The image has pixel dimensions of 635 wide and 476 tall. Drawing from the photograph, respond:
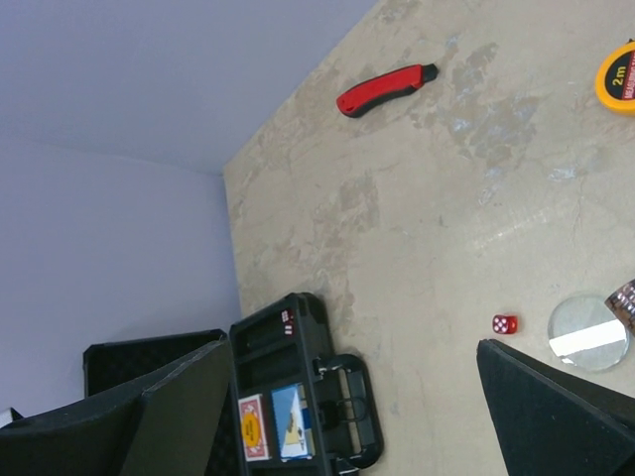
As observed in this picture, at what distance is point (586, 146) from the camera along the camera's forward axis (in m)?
0.36

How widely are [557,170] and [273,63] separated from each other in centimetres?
46.4

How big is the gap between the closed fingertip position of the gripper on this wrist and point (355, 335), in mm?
442

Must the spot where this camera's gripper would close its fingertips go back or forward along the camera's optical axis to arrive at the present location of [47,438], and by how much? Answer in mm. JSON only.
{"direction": "back", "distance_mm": 81}

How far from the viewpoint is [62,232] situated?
28.96 inches

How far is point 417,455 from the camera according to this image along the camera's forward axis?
48.1 cm

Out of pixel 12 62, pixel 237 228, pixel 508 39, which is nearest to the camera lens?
pixel 508 39

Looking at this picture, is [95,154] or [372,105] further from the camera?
[95,154]

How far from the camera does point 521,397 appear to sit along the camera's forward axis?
0.341ft

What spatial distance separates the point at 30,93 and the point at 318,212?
17.87 inches

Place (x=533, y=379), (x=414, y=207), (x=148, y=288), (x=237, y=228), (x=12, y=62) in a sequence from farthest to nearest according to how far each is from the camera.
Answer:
(x=237, y=228) > (x=148, y=288) > (x=12, y=62) > (x=414, y=207) > (x=533, y=379)

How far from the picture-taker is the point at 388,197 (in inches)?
21.48

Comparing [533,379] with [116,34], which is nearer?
[533,379]

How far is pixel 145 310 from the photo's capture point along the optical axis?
2.493ft

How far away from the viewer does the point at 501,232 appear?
41.7 cm

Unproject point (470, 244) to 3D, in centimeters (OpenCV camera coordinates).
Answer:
(16.3, 0.7, 44.4)

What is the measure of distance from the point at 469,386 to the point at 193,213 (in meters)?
0.64

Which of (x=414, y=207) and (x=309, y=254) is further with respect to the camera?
(x=309, y=254)

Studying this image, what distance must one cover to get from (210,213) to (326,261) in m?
0.36

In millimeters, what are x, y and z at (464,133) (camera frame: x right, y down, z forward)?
(162, -115, 460)

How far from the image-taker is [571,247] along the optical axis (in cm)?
36.1

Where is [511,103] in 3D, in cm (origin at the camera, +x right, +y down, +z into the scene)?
(19.6, -13.6, 41.8)

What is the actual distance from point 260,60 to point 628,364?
61.0cm

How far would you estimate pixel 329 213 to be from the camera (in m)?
0.64

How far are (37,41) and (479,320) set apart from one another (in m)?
0.65

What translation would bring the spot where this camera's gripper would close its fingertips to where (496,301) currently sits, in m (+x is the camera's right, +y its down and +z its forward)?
(0.167, 0.026, 0.270)

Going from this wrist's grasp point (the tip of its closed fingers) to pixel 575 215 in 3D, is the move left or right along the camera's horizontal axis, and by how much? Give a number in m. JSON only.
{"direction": "right", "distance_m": 0.217}
